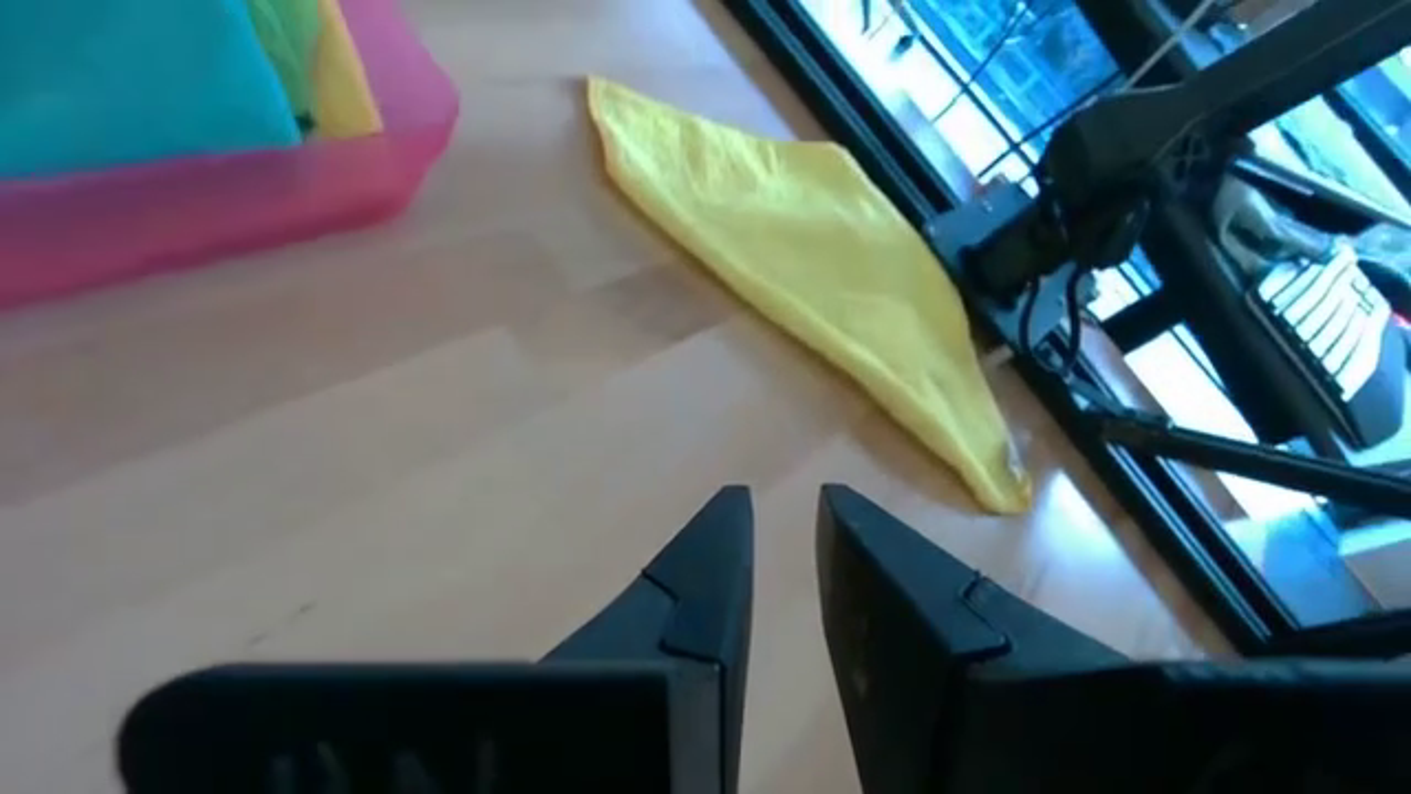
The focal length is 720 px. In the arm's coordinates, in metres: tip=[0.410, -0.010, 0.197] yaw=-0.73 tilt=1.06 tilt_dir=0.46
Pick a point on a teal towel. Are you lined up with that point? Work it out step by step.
Teal towel: at (139, 84)
Where the gripper would land if lowered straight down: (426, 733)
Error right in the image ≈ -0.147 m
Error up in the image ≈ 0.168 m
Image right, in the arm's axes = (cos(yaw), sin(yaw)) = (cos(-0.73), sin(-0.73)) = (0.745, -0.667)
Image up, in the arm's axes = (-sin(yaw), cos(yaw)) = (0.667, 0.745)
Move = error right × image right + error up × image up = -0.147 × (0.745, -0.667) + 0.168 × (0.667, 0.745) = (0.003, 0.223) m
New position = tip + move = (0.410, -0.010) + (0.003, 0.223) = (0.413, 0.213) m
Distance to move = √(0.003² + 0.223²) = 0.223 m
Lined up (within 0.02 m)? 0.223 ≥ 0.02, so no
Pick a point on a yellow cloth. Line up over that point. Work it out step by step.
Yellow cloth: at (772, 208)
Where the gripper would land if lowered straight down: (426, 733)
Error right in the image ≈ 0.151 m
Error up in the image ≈ 0.343 m
Image right, in the arm's axes = (cos(yaw), sin(yaw)) = (cos(-0.73), sin(-0.73)) = (0.745, -0.667)
Image up, in the arm's axes = (-sin(yaw), cos(yaw)) = (0.667, 0.745)
Move = error right × image right + error up × image up = 0.151 × (0.745, -0.667) + 0.343 × (0.667, 0.745) = (0.341, 0.155) m
New position = tip + move = (0.410, -0.010) + (0.341, 0.155) = (0.751, 0.145) m
Distance to move = √(0.341² + 0.155²) = 0.375 m
Lined up before the move (within 0.02 m)? 0.375 ≥ 0.02, so no
